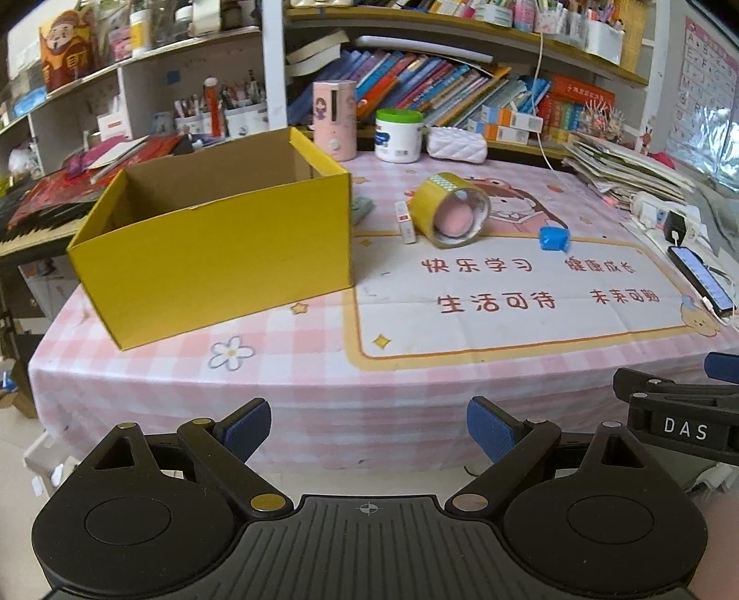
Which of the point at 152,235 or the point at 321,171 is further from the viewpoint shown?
the point at 321,171

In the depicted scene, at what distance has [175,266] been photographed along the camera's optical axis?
0.789 ft

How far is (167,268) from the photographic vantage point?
0.781ft

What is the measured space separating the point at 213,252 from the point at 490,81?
2.484 ft

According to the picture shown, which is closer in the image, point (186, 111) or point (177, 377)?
point (177, 377)

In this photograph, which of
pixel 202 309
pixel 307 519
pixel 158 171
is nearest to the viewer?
pixel 307 519

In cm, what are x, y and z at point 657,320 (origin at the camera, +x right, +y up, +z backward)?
(36.2, -0.2, -32.2)

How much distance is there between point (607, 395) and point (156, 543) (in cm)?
38.3

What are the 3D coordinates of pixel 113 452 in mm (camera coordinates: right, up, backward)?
(-71, -37, -70)

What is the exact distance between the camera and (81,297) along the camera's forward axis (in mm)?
320

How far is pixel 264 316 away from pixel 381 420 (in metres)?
0.141

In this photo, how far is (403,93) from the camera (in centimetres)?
67.3

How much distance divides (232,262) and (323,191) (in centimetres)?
9.3

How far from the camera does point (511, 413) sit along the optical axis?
29.2 centimetres

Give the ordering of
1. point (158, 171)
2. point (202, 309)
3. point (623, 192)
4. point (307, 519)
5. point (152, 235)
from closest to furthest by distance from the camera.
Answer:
point (307, 519)
point (152, 235)
point (202, 309)
point (158, 171)
point (623, 192)

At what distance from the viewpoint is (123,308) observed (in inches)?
9.45

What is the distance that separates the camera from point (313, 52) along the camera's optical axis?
56.5 centimetres

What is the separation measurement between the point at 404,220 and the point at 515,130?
0.546 m

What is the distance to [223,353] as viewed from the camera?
27.3 cm

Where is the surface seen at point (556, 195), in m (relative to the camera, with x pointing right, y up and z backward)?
(0.364, 0.242, -0.575)

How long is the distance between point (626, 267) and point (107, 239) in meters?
0.613

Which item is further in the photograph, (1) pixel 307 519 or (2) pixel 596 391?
(2) pixel 596 391

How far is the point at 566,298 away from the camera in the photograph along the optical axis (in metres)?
0.342
